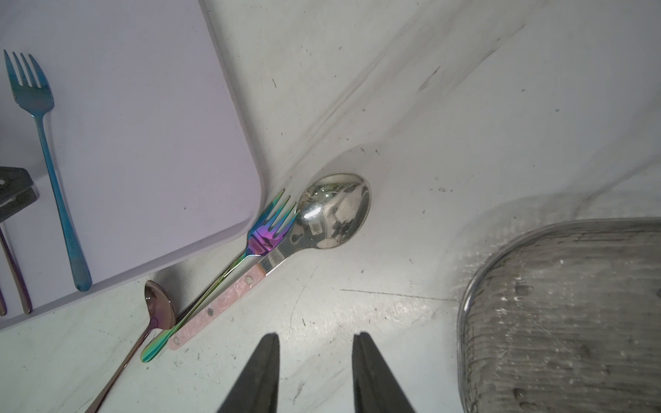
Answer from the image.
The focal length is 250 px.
(1) Please compare the pink-handled silver spoon near (334, 209) and the purple spoon near (159, 309) and say which is nearer to the camera. Tell me briefly.
Solution: The pink-handled silver spoon is the nearer one.
(2) Give the depth of the rainbow fork near (269, 229) relative to the camera. (Unit: centimetres) Tell me briefly.
Solution: Looks like 18.0 centimetres.
(3) Which would the camera see as farther away: the spot at pixel (170, 280) or the spot at pixel (376, 246)? Tell me briefly.
Solution: Probably the spot at pixel (170, 280).
(4) From where this photo was taken, how far away is the spot at pixel (405, 113) (centimetres)? Tell me briefly.
Solution: Roughly 15.8 centimetres from the viewpoint.
(5) Can you tell how far the spot at pixel (429, 136) is from the camera (centimetres)? Tell me briefly.
Solution: Somewhere near 15.7 centimetres.
